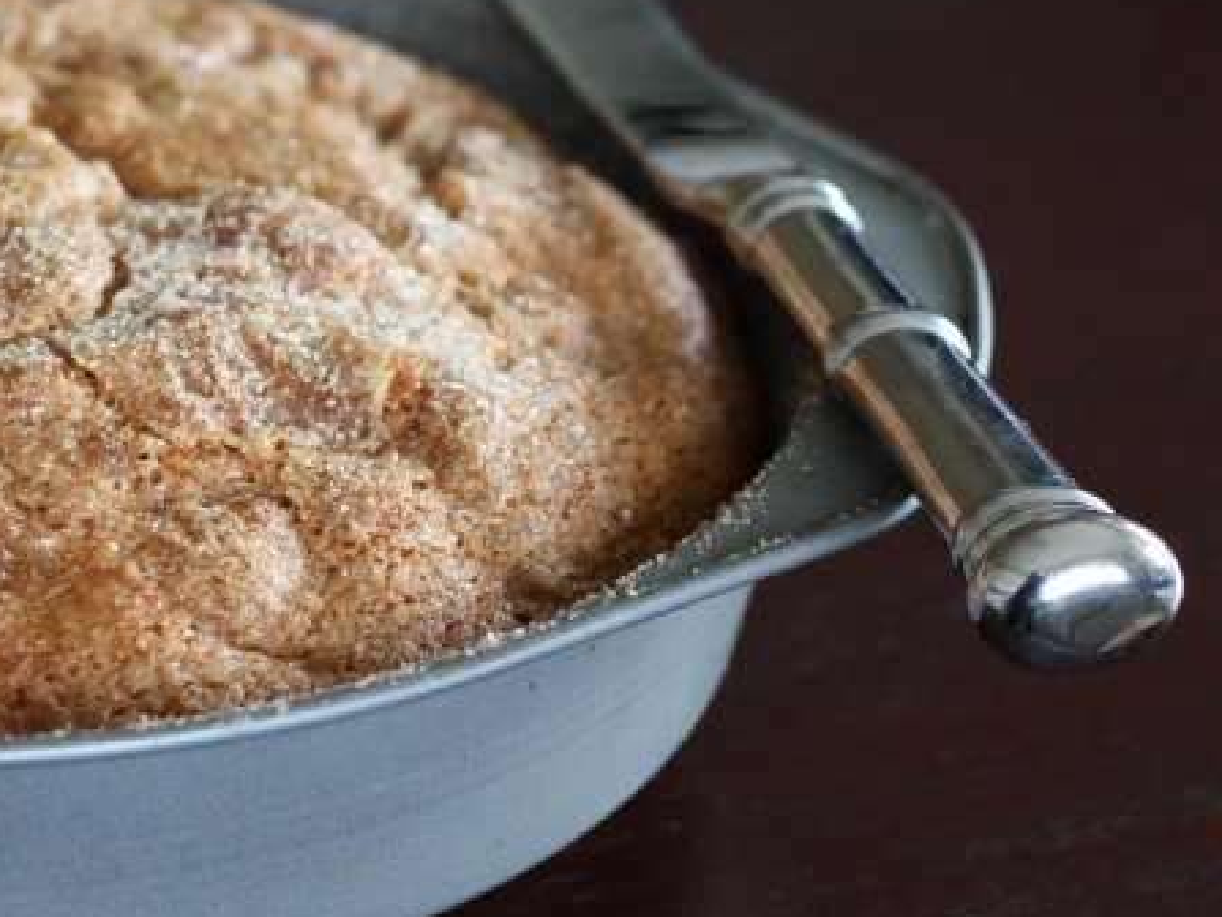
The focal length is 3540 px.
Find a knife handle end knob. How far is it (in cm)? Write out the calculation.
Location: (1067, 582)
Edge pixels: (958, 560), (1179, 599)
Apparent size = √((1179 - 958)² + (599 - 560)²) = 224 px
Real size ≈ 2.2 cm
Depth = focal length × real size / apparent size = 3540 × 2.2 / 224 = 34.8 cm
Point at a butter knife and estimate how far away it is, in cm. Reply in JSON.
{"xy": [800, 255], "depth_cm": 41.8}
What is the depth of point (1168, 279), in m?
0.543
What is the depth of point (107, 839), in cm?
35.5
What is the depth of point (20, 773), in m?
0.343
